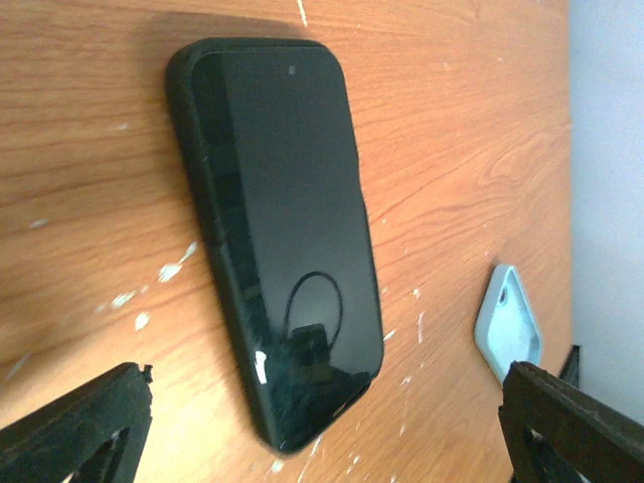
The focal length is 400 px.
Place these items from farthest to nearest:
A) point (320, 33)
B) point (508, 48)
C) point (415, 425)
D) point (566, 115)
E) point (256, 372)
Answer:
point (566, 115), point (508, 48), point (415, 425), point (320, 33), point (256, 372)

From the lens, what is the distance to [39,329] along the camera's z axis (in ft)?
0.323

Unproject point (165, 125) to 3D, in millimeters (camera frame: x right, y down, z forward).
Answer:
(-47, -36, 120)

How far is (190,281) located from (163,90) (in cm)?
6.0

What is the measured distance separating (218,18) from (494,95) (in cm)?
25.7

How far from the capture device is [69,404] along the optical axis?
7.0 cm

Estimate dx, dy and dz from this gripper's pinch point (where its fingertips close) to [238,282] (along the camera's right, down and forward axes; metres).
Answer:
(-0.027, -0.022, 0.033)

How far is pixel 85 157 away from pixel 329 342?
0.109 m

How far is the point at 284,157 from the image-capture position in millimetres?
138

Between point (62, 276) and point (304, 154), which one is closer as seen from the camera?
point (62, 276)

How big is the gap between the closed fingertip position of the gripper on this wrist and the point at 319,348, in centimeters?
6.4

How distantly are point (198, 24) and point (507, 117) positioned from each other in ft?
0.977

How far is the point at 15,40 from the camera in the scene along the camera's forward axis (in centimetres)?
9.2

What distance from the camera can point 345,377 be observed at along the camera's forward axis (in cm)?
17.2

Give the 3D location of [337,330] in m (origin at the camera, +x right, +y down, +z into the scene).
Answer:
(0.008, 0.037, 0.166)

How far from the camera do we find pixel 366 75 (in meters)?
0.192

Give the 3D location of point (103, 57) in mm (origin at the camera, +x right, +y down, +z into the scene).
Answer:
(-59, -50, 106)

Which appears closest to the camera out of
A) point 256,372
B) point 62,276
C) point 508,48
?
point 62,276

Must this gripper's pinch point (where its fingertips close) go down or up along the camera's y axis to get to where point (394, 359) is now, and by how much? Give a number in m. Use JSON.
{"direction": "down", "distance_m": 0.032}

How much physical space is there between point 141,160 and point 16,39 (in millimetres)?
38

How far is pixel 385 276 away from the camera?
8.38 inches

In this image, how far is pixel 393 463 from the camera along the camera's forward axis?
0.753 ft

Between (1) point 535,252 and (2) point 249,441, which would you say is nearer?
(2) point 249,441

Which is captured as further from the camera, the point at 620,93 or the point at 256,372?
the point at 620,93

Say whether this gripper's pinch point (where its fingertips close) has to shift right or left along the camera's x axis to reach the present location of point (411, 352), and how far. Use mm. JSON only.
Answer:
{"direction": "right", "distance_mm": 54}

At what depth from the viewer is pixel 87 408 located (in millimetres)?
71

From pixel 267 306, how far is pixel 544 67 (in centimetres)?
43.4
